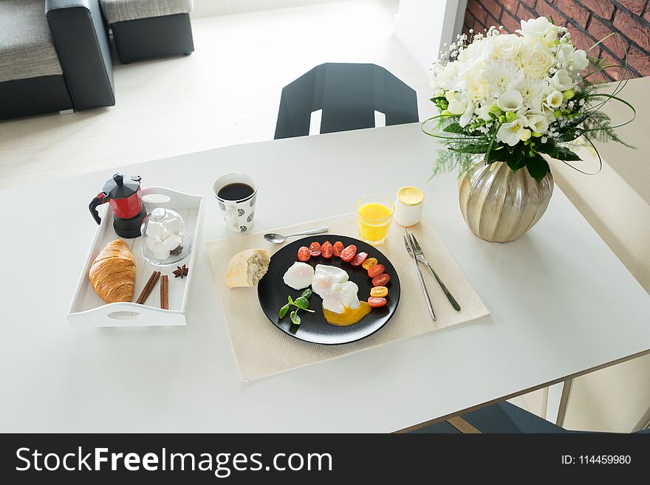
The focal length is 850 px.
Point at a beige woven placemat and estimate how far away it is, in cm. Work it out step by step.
Pixel: (297, 353)
Opposite edges: (226, 317), (467, 282)
Span in the image = √((467 - 226)² + (317 - 282)²) = 244 px
Real span ≈ 46.0 cm
Distance = focal length × real span / span in the image = 850 × 46.0 / 244 = 160.2 cm
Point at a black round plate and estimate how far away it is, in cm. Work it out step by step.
Pixel: (316, 320)
Opposite edges: (257, 290), (399, 297)
Span in the image = √((399 - 257)² + (297 - 290)²) = 142 px
Real span ≈ 26.7 cm
Distance = focal length × real span / span in the image = 850 × 26.7 / 142 = 159.8 cm
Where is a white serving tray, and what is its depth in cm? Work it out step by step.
Pixel: (144, 269)
Opposite edges: (100, 325), (196, 195)
Span in the image = √((196 - 100)² + (325 - 195)²) = 162 px
Real span ≈ 30.4 cm
Distance = focal length × real span / span in the image = 850 × 30.4 / 162 = 159.5 cm
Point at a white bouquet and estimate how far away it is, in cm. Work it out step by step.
Pixel: (517, 98)
Opposite edges: (436, 105), (619, 89)
Span in the image = √((619 - 436)² + (105 - 89)²) = 184 px
Real span ≈ 32.3 cm
Distance = focal length × real span / span in the image = 850 × 32.3 / 184 = 149.2 cm
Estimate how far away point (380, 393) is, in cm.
149.1
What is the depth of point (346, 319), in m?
1.579
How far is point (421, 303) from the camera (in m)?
1.626
